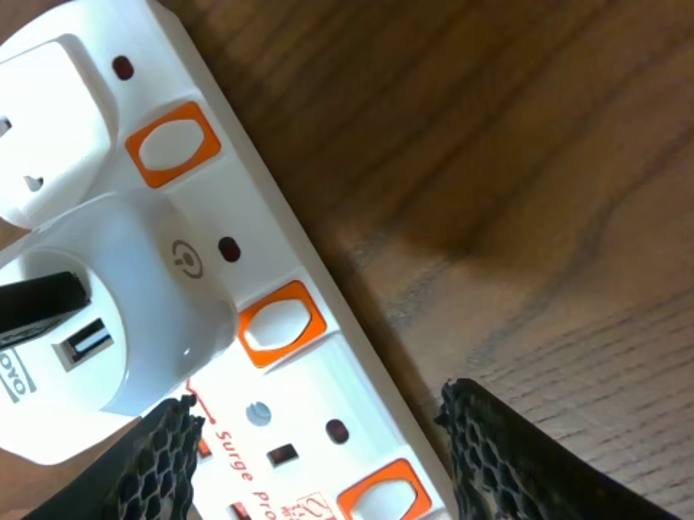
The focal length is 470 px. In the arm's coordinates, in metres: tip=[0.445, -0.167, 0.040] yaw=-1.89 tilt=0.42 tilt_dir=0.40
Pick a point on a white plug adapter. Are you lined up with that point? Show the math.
White plug adapter: at (114, 358)
Going straight down, the gripper lands at: (330, 382)
Error right in the picture ~ -0.035 m
Error up in the picture ~ 0.015 m
Picture right, in the arm's axes = (cos(yaw), sin(yaw)) = (cos(-1.89), sin(-1.89)) = (-0.314, -0.949)
Picture up, in the arm's axes = (-sin(yaw), cos(yaw)) = (0.949, -0.314)
Move = error right * picture right + error up * picture up = -0.035 * (-0.314, -0.949) + 0.015 * (0.949, -0.314) = (0.025, 0.029) m
Target = tip + move = (0.445, -0.167) + (0.025, 0.029) = (0.470, -0.138) m
Length of the move = sqrt(0.025**2 + 0.029**2) = 0.038 m
Lined up (within 0.02 m)? 0.038 >= 0.02, so no
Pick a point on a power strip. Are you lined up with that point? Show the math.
Power strip: at (96, 87)
Going straight down, the gripper lands at: (330, 382)
Error right in the picture ~ -0.059 m
Error up in the picture ~ 0.074 m
Picture right, in the arm's axes = (cos(yaw), sin(yaw)) = (cos(-1.89), sin(-1.89)) = (-0.314, -0.949)
Picture up, in the arm's axes = (-sin(yaw), cos(yaw)) = (0.949, -0.314)
Move = error right * picture right + error up * picture up = -0.059 * (-0.314, -0.949) + 0.074 * (0.949, -0.314) = (0.089, 0.033) m
Target = tip + move = (0.445, -0.167) + (0.089, 0.033) = (0.534, -0.134) m
Length of the move = sqrt(0.089**2 + 0.033**2) = 0.095 m
Lined up (within 0.02 m)? 0.095 >= 0.02, so no
